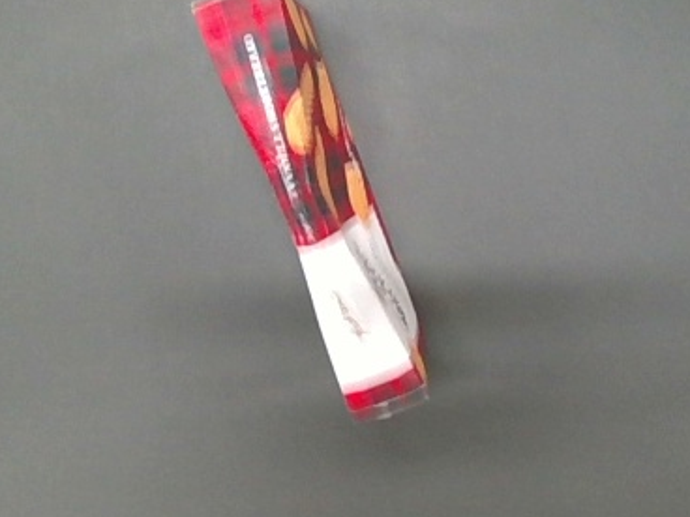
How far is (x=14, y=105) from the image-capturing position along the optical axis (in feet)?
1.491

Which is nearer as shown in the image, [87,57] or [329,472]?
[87,57]

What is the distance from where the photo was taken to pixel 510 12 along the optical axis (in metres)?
0.429

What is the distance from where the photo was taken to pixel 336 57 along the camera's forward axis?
1.440 feet

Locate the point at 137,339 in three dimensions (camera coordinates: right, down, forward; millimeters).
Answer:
(-134, 53, 474)

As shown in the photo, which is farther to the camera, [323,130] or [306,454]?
[306,454]

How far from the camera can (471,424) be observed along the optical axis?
0.470m

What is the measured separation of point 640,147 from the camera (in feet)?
1.429

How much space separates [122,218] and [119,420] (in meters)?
0.135

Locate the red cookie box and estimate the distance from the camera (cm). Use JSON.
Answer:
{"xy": [312, 195], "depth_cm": 34.8}

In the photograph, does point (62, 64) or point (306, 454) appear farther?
point (306, 454)

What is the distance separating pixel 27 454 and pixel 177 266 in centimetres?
17.1

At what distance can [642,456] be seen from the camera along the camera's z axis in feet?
1.528

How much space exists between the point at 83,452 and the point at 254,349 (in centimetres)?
14.0

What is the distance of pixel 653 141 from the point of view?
434 millimetres

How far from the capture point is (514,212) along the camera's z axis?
0.446 meters

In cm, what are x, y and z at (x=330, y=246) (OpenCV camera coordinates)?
(-0.7, -0.5, 35.3)

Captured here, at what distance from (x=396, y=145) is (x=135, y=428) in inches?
9.94
